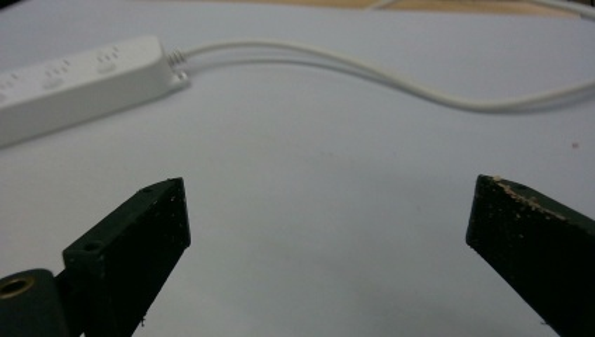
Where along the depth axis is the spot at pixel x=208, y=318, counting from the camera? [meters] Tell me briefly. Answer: It's about 0.139 m away.
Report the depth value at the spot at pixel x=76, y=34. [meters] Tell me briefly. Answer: Estimated at 0.390 m.
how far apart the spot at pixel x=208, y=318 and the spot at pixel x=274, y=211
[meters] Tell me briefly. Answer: My estimate is 0.063 m.
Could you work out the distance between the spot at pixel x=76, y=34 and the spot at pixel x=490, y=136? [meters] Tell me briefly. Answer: Just about 0.478 m.
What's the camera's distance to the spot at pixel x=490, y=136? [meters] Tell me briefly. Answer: Estimated at 0.199 m.
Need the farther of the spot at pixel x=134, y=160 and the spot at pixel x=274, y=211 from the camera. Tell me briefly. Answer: The farther one is the spot at pixel x=134, y=160.
